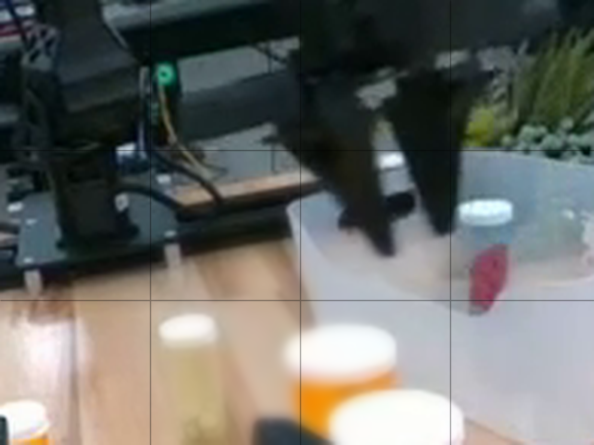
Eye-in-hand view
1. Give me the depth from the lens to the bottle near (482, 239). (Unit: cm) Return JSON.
{"answer_cm": 57.1}
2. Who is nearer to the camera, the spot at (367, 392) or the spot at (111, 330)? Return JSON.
{"answer": "spot at (367, 392)"}
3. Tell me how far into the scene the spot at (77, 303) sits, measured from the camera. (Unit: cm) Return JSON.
{"answer_cm": 68.3}
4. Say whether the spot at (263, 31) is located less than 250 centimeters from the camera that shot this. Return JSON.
{"answer": true}
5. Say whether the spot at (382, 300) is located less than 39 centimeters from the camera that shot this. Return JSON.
{"answer": false}
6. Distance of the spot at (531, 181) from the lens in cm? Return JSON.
{"answer_cm": 59.3}
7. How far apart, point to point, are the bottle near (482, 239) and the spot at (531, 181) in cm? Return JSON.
{"answer_cm": 4.8}
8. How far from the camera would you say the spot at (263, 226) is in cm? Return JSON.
{"answer_cm": 76.7}
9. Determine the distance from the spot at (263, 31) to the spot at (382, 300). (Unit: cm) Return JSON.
{"answer_cm": 78.9}
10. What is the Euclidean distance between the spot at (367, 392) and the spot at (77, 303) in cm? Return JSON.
{"answer_cm": 32.6}
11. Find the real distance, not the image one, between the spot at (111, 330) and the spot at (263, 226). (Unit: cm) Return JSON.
{"answer_cm": 17.4}
